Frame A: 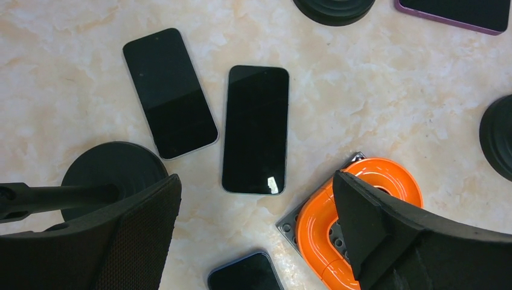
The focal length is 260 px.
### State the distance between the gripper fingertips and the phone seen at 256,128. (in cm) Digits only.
15.3

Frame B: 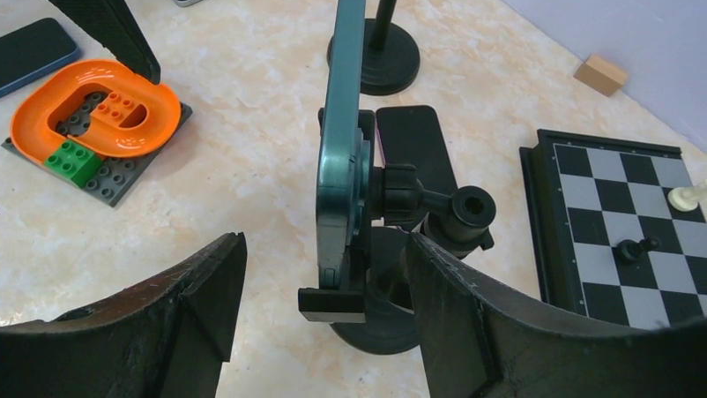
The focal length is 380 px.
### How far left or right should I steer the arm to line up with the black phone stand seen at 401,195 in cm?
3.5 right

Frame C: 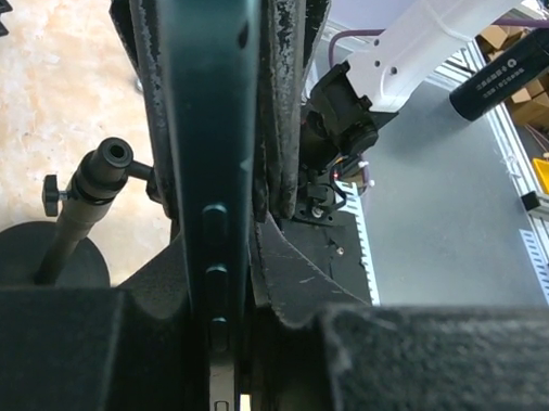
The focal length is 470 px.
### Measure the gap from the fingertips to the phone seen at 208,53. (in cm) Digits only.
10.3

